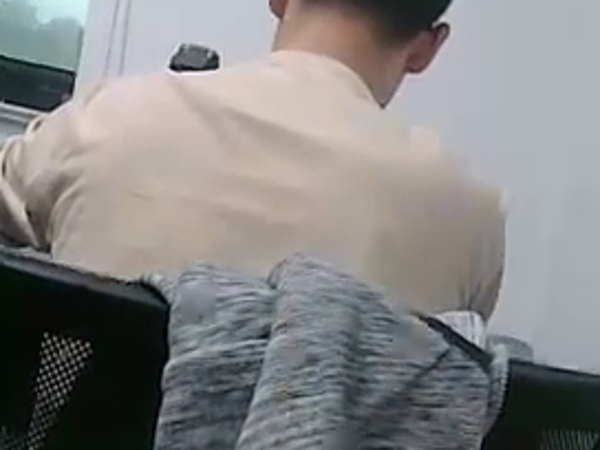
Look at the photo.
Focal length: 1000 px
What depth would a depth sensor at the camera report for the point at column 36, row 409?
0.56 m.
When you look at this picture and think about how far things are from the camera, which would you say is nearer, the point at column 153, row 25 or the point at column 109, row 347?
The point at column 109, row 347.
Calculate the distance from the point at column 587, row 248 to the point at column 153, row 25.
0.88 m.
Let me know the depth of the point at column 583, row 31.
1.74 m.
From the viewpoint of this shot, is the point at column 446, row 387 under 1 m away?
Yes.
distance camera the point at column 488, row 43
1.77 m.
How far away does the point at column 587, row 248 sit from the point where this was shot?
1.74 m.
